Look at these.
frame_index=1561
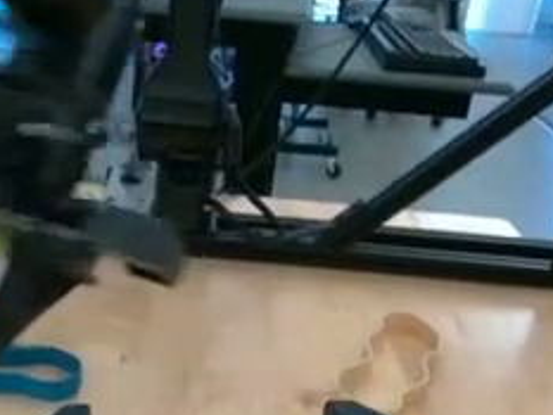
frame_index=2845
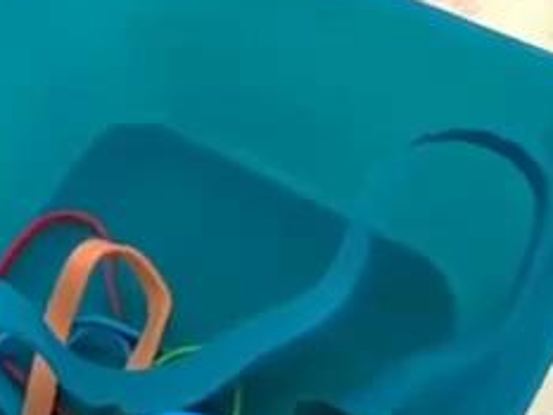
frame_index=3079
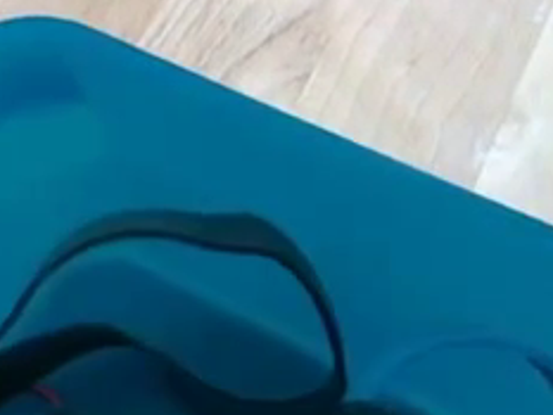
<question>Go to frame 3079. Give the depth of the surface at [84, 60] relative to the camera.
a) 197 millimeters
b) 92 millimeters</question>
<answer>a</answer>
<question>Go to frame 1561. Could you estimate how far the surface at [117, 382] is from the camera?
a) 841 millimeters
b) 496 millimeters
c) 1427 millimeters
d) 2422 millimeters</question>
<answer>b</answer>
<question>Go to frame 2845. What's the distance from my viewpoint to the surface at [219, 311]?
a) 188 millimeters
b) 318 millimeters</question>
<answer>a</answer>
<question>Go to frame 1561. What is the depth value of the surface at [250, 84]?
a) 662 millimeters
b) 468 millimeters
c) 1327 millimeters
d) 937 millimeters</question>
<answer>c</answer>
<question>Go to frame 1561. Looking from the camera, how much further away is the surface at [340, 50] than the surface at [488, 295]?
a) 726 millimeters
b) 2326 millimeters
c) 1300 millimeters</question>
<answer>a</answer>
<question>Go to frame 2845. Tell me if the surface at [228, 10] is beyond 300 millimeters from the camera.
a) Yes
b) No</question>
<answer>b</answer>
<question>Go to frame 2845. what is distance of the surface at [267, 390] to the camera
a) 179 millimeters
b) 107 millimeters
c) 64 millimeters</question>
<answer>a</answer>
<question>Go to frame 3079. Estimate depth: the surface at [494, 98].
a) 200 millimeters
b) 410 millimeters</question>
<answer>a</answer>
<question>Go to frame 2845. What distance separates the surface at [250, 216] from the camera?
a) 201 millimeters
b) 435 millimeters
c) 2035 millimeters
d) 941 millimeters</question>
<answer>a</answer>
